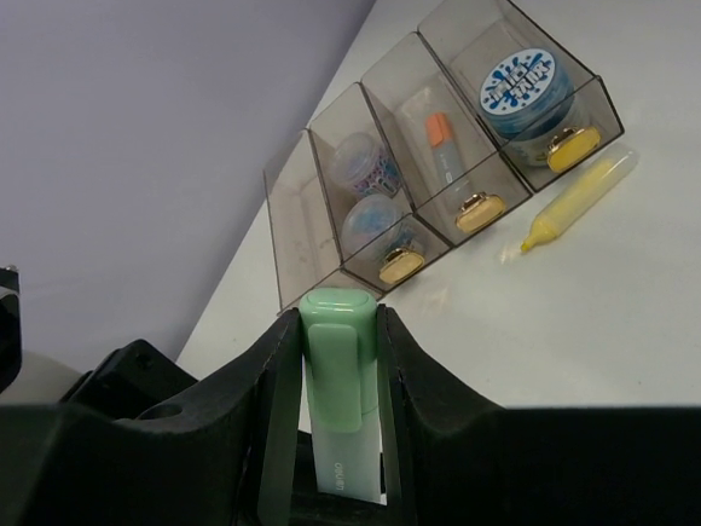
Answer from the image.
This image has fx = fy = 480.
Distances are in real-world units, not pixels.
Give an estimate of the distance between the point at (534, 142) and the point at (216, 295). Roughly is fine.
I get 462 millimeters.
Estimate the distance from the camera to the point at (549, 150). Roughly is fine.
343 millimeters or so.
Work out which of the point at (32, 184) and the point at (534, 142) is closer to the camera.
That would be the point at (534, 142).
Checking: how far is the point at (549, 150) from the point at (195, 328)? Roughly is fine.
It comes to 504 millimeters.
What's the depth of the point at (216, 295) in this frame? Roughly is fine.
Approximately 655 millimeters.
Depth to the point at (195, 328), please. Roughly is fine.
The depth is 656 millimeters.
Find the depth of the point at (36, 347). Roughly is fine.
Approximately 579 millimeters.
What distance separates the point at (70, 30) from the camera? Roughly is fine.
About 509 millimeters.
